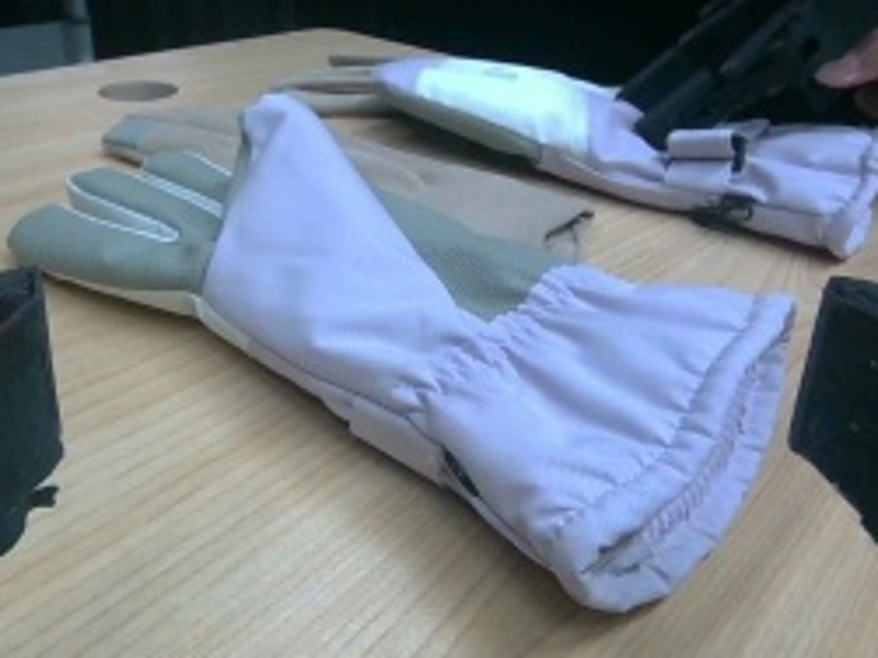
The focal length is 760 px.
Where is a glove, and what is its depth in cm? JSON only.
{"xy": [781, 180], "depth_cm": 31.7}
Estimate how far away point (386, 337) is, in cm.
18.9
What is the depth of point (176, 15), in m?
1.579
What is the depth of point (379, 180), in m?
0.350
